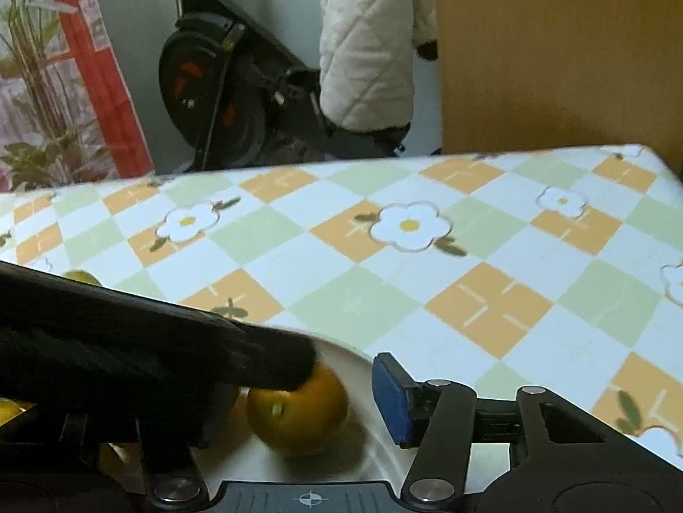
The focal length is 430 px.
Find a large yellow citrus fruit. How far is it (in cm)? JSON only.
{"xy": [297, 423], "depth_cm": 15.2}
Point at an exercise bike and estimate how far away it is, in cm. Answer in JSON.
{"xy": [233, 87], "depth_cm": 111.5}
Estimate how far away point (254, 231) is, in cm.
32.0
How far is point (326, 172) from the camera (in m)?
0.372
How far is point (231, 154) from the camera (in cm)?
131.5
